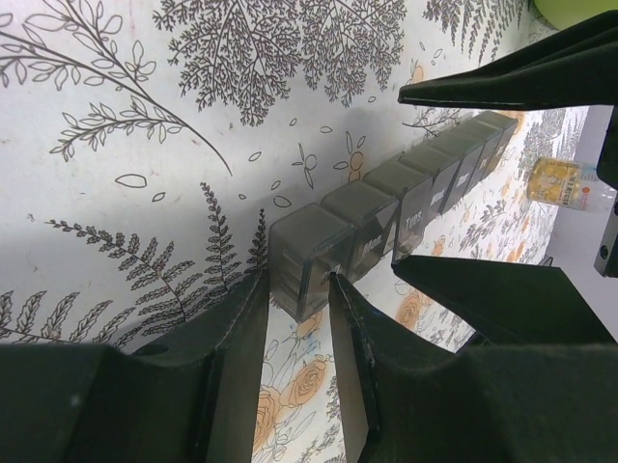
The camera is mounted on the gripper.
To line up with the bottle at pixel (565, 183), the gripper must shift right.
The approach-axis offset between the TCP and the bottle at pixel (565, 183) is 0.217m.
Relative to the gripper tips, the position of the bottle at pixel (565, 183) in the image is higher.
